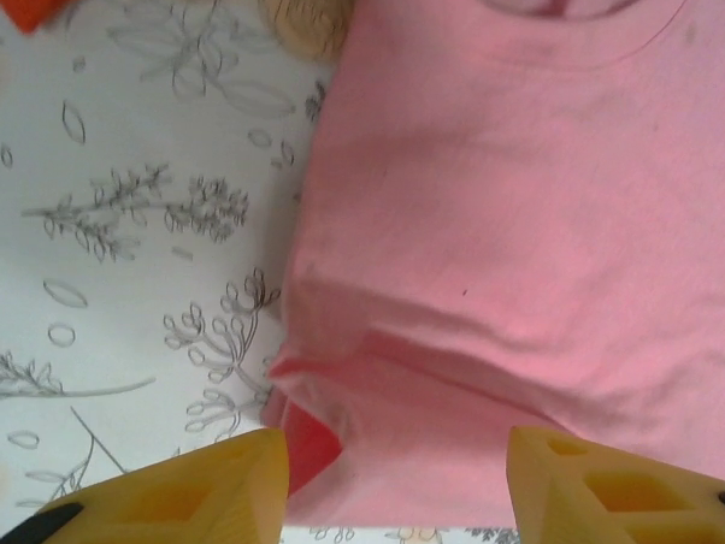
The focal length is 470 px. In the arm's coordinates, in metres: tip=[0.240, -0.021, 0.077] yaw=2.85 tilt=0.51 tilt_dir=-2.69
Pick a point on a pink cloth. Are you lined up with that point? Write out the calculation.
Pink cloth: at (534, 242)
Going straight down, the gripper lands at: (355, 399)
Offset right in the picture: about 0.083 m
Offset up in the picture: about 0.036 m
Picture right, in the arm's axes = (cos(yaw), sin(yaw)) = (cos(2.85), sin(2.85)) = (-0.958, 0.287)
Picture up, in the arm's axes = (-sin(yaw), cos(yaw)) = (-0.287, -0.958)
Move = offset right * picture right + offset up * picture up = 0.083 * (-0.958, 0.287) + 0.036 * (-0.287, -0.958) = (-0.090, -0.011) m
Goal = tip + move = (0.240, -0.021) + (-0.090, -0.011) = (0.150, -0.032) m
Distance to move = sqrt((-0.090)^2 + (-0.011)^2) = 0.091 m
Lined up (within 0.02 m)? 0.091 >= 0.02, so no
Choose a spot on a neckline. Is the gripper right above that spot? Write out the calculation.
Neckline: at (479, 29)
Going straight down, the gripper lands at: (355, 399)
Offset right in the picture: about 0.058 m
Offset up in the picture: about 0.110 m
Picture right, in the arm's axes = (cos(yaw), sin(yaw)) = (cos(2.85), sin(2.85)) = (-0.958, 0.287)
Picture up, in the arm's axes = (-sin(yaw), cos(yaw)) = (-0.287, -0.958)
Move = offset right * picture right + offset up * picture up = 0.058 * (-0.958, 0.287) + 0.110 * (-0.287, -0.958) = (-0.087, -0.089) m
Goal = tip + move = (0.240, -0.021) + (-0.087, -0.089) = (0.153, -0.110) m
Distance to move = sqrt((-0.087)^2 + (-0.089)^2) = 0.124 m
Lined up (within 0.02 m)? 0.124 >= 0.02, so no
